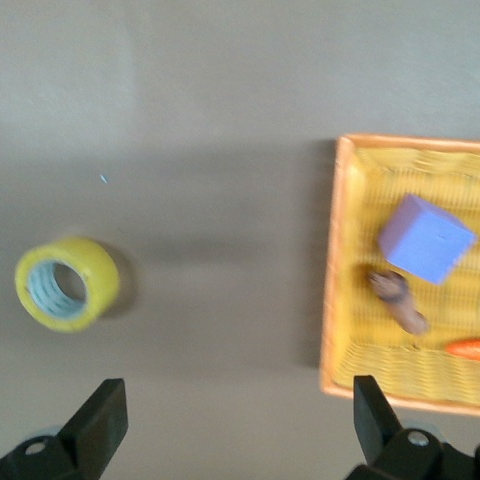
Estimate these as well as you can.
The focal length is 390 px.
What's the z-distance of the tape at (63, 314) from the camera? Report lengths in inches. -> 19.1 inches
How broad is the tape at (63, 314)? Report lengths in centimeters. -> 12.1 centimeters
